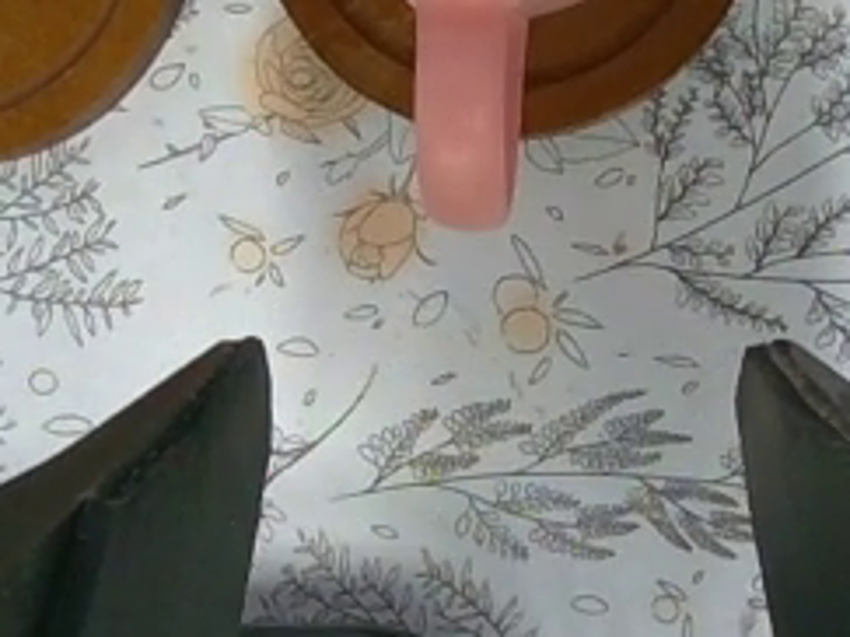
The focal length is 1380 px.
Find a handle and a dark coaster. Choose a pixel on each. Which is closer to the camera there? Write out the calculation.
Handle: pixel (470, 82), depth: about 20.2 cm
Dark coaster: pixel (617, 47), depth: about 28.8 cm
Compare the depths: 20.2 < 28.8
Closer: handle
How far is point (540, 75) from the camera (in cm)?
29.0
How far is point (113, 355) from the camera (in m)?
0.307
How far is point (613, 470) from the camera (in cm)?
29.8
